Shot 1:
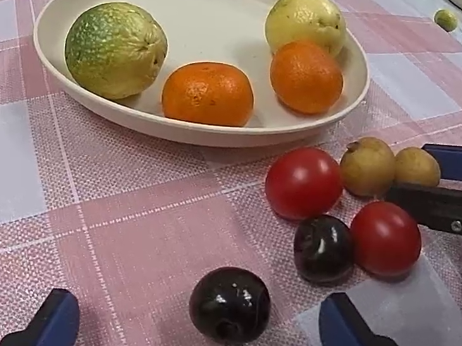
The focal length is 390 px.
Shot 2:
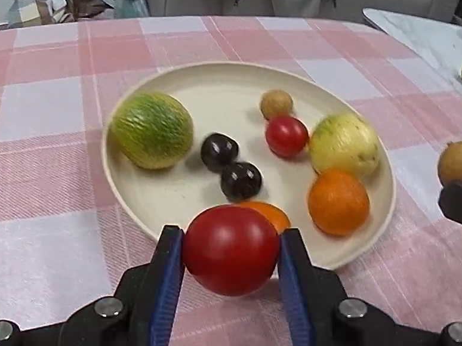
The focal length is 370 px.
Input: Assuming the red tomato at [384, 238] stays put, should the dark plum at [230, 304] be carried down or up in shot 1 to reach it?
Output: up
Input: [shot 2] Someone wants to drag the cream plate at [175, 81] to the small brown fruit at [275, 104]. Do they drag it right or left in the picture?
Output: right
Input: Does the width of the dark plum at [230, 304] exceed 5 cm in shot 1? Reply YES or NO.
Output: NO
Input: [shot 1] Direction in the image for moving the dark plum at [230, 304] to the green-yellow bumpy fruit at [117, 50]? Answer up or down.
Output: up
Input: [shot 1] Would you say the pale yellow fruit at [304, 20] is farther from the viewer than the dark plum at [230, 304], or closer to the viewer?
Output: farther
